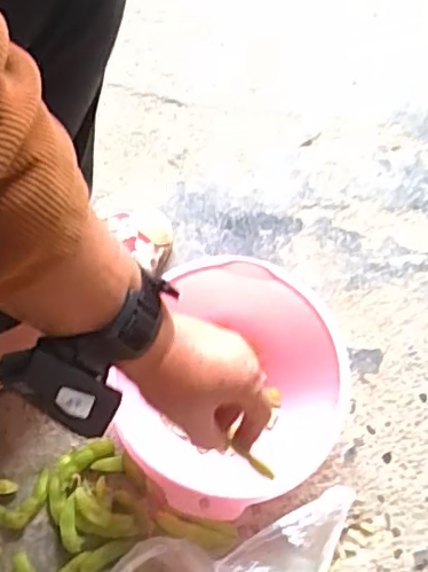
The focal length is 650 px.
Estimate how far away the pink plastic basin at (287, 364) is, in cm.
57.1
